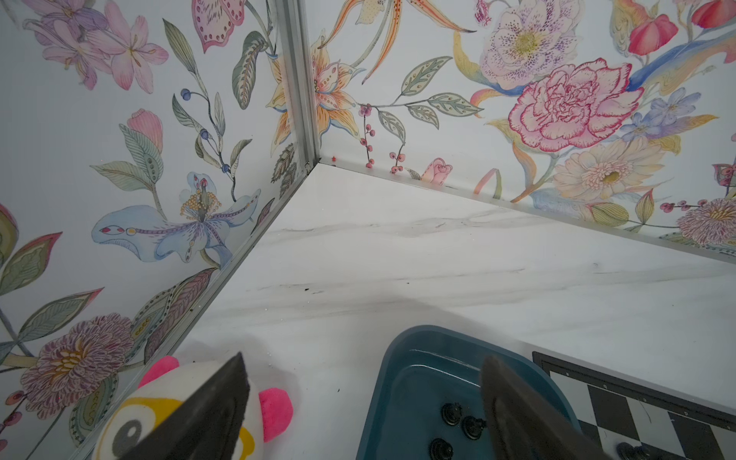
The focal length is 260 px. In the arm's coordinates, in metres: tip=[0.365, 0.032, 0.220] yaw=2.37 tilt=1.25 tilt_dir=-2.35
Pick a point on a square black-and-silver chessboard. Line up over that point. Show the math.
Square black-and-silver chessboard: pixel (622, 411)
Spot straight below the gripper: (353, 449)
Gap right in the picture ≈ 0.263 m
Gap up in the picture ≈ 0.025 m
Picture right, in the arm's axes = (cos(yaw), sin(yaw)) = (cos(2.37), sin(2.37)) = (-0.717, 0.697)
Picture up, in the arm's axes = (-sin(yaw), cos(yaw)) = (-0.697, -0.717)
Move = gap right · picture right + gap up · picture up = 0.263 · (-0.717, 0.697) + 0.025 · (-0.697, -0.717) = (-0.206, 0.165) m
Target = tip + move = (0.365, 0.032) + (-0.206, 0.165) = (0.159, 0.197) m
Length of the move = √((-0.206)² + 0.165²) = 0.264 m
Already lined up (within 0.02 m)? 0.264 ≥ 0.02, so no
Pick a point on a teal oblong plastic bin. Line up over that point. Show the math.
Teal oblong plastic bin: pixel (433, 358)
Spot straight below the gripper: (353, 449)
Gap right in the picture ≈ 0.084 m
Gap up in the picture ≈ 0.070 m
Picture right, in the arm's axes = (cos(yaw), sin(yaw)) = (cos(2.37), sin(2.37)) = (-0.717, 0.697)
Picture up, in the arm's axes = (-sin(yaw), cos(yaw)) = (-0.697, -0.717)
Move = gap right · picture right + gap up · picture up = 0.084 · (-0.717, 0.697) + 0.070 · (-0.697, -0.717) = (-0.109, 0.008) m
Target = tip + move = (0.365, 0.032) + (-0.109, 0.008) = (0.256, 0.040) m
Length of the move = √((-0.109)² + 0.008²) = 0.109 m
Already lined up (within 0.02 m)? 0.109 ≥ 0.02, so no
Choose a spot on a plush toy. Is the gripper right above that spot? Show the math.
Plush toy: pixel (170, 382)
Spot straight below the gripper: (353, 449)
Gap right in the picture ≈ -0.152 m
Gap up in the picture ≈ 0.033 m
Picture right, in the arm's axes = (cos(yaw), sin(yaw)) = (cos(2.37), sin(2.37)) = (-0.717, 0.697)
Picture up, in the arm's axes = (-sin(yaw), cos(yaw)) = (-0.697, -0.717)
Move = gap right · picture right + gap up · picture up = -0.152 · (-0.717, 0.697) + 0.033 · (-0.697, -0.717) = (0.086, -0.130) m
Target = tip + move = (0.365, 0.032) + (0.086, -0.130) = (0.451, -0.098) m
Length of the move = √(0.086² + (-0.130)²) = 0.156 m
Lined up (within 0.02 m)? 0.156 ≥ 0.02, so no
